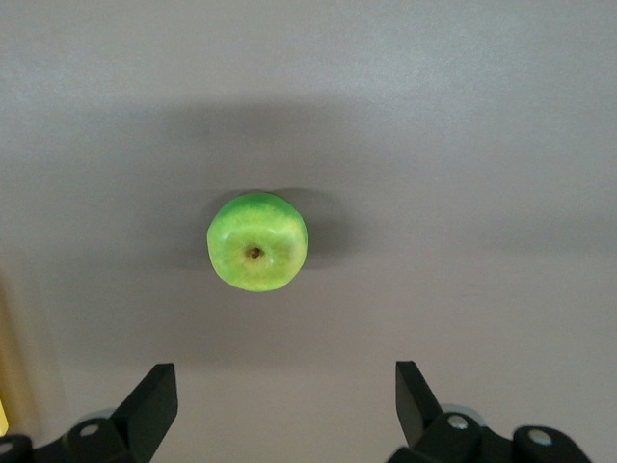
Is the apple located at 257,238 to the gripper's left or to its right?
left

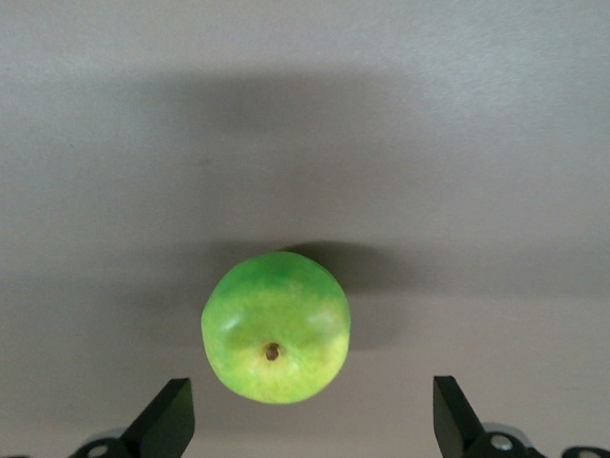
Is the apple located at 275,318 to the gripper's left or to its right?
left

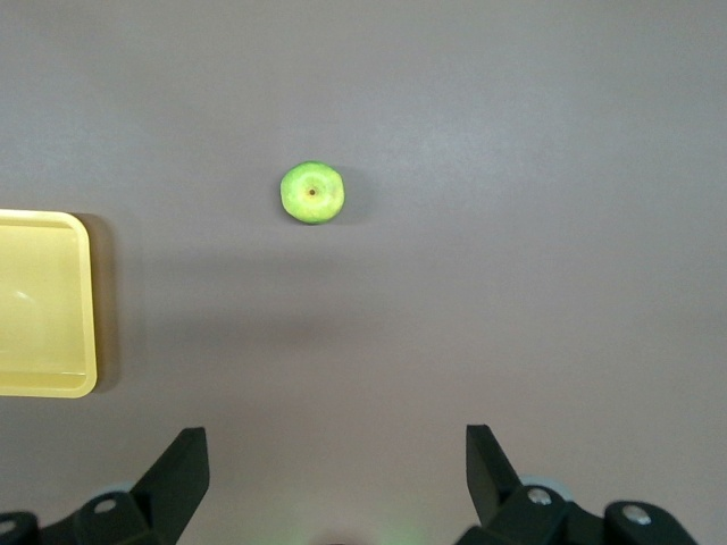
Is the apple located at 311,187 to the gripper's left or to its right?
left

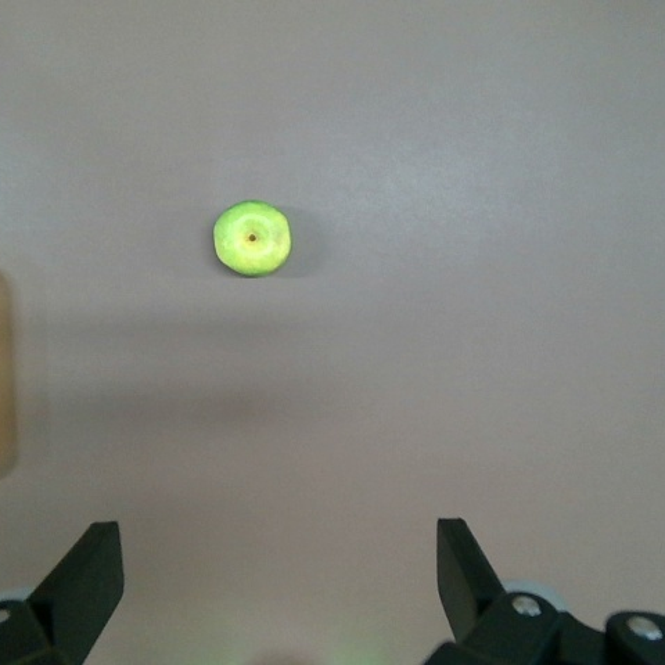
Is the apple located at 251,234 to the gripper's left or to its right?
left

